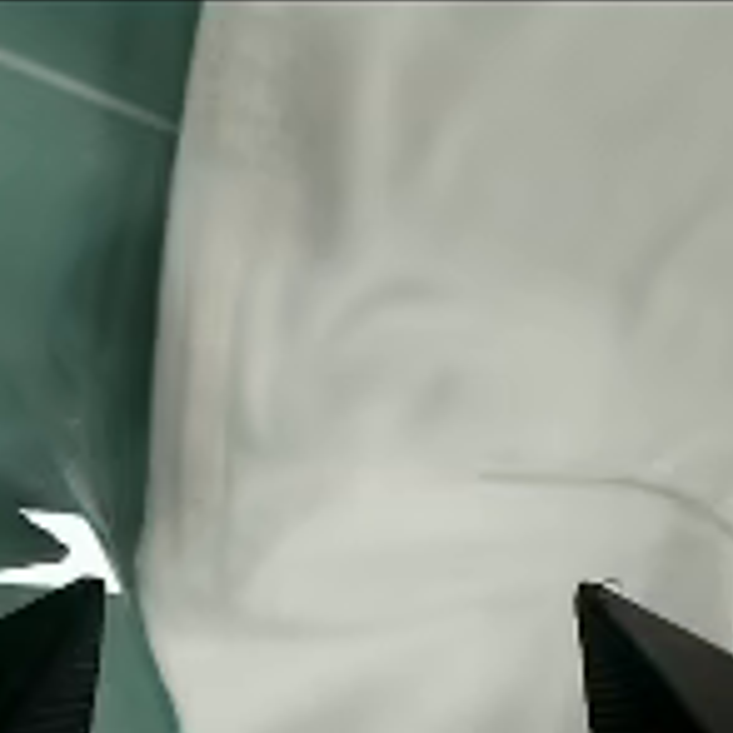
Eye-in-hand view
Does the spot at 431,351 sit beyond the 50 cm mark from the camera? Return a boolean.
False
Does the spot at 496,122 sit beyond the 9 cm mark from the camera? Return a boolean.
True
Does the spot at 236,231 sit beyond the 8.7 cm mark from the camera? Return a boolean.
True
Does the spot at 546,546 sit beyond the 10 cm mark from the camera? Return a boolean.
True
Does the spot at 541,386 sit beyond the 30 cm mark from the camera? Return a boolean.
False
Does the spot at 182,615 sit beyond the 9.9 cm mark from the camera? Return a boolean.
True
